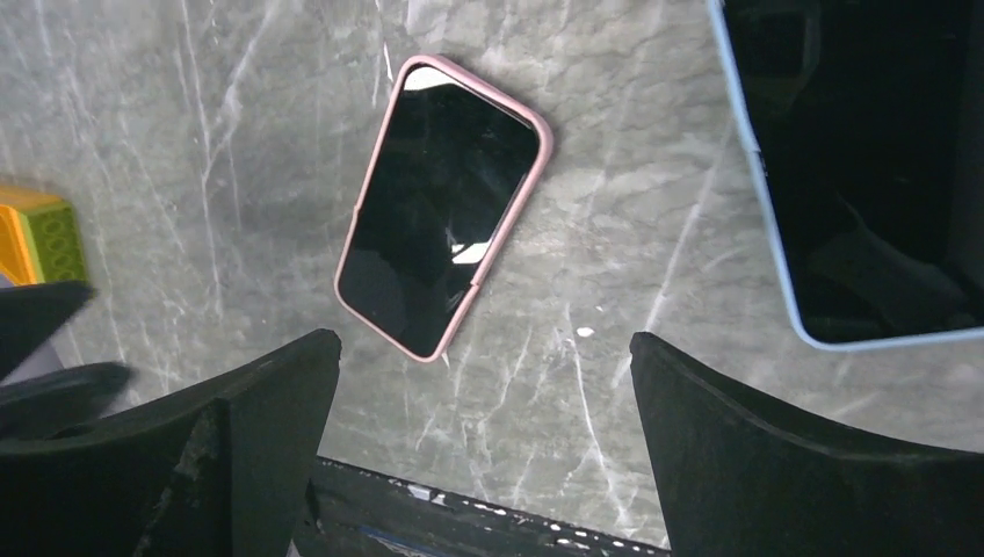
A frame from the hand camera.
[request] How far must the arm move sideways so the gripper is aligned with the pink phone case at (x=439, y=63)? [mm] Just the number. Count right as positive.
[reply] -21
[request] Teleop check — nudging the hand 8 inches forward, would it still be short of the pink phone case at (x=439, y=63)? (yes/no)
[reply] no
